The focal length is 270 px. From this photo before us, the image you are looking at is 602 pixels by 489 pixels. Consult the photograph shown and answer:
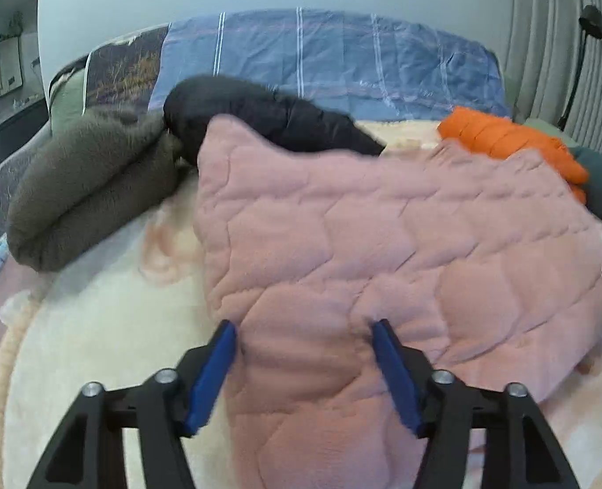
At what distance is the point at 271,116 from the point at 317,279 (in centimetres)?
23.0

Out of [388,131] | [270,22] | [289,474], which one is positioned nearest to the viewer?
[289,474]

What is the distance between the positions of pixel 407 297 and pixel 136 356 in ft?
0.60

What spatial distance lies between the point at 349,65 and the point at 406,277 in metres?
1.02

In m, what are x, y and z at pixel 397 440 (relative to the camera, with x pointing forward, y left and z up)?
(0.096, -0.045, -0.090)

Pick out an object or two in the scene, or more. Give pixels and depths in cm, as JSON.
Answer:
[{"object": "rolled olive fleece", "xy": [87, 182], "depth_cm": 21.3}, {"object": "blue checked cover", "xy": [325, 58], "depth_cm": 86.1}, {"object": "black jacket", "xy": [268, 116], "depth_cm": 29.0}, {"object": "bed", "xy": [96, 327], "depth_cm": 17.5}, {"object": "pink quilted garment", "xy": [391, 257], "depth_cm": 15.4}]

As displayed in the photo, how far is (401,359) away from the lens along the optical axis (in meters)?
0.09

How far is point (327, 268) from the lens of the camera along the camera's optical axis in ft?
0.47

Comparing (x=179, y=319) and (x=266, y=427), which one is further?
(x=179, y=319)

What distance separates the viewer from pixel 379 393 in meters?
0.11

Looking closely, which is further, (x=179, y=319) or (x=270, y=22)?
(x=270, y=22)

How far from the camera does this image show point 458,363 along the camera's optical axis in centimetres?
12.2

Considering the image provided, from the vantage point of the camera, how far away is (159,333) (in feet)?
0.56

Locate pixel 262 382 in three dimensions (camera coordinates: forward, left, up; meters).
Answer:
(0.116, 0.018, -0.065)

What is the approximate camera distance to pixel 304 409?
110 mm

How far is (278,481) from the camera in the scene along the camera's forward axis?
0.284ft

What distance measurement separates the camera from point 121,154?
22.4cm

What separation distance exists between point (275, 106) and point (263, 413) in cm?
31.2
